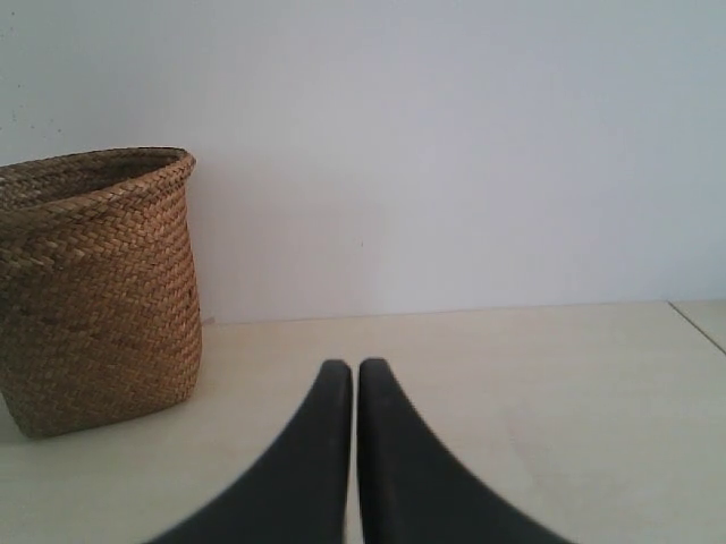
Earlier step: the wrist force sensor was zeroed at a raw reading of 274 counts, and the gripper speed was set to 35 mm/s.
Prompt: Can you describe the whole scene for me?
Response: A large brown woven basket stands on the left side of a pale, mostly bare surface, partly cut off by the edge of the view. Behind it is a plain, light-coloured wall. Two dark gripper fingers reach in from the bottom centre.

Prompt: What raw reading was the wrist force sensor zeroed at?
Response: The wrist force sensor was zeroed at a raw reading of 274 counts.

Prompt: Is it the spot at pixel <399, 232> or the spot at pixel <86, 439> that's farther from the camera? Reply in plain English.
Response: Looks like the spot at pixel <399, 232>.

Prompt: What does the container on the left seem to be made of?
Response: Woven plant fibre, like wicker

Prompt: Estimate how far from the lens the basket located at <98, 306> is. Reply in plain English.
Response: About 485 mm.

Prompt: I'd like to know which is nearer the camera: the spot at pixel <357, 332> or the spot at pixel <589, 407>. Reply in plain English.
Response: The spot at pixel <589, 407> sits closer.

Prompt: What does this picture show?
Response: It shows a brown woven basket on a light surface in front of a plain pale wall, with a dark two-fingered gripper in the foreground.

